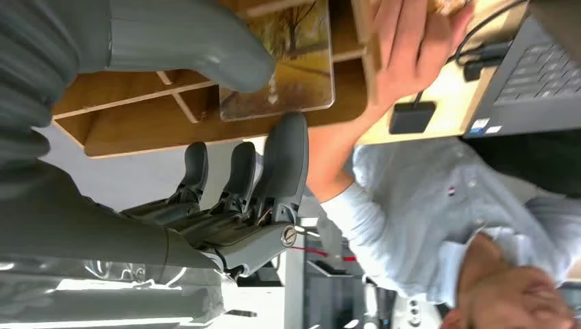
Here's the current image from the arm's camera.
more remote of point (102, 116) and point (166, 143) = Point (102, 116)
dist point (166, 143) to point (76, 123) = 76 mm
point (76, 123) camera distance = 196 mm
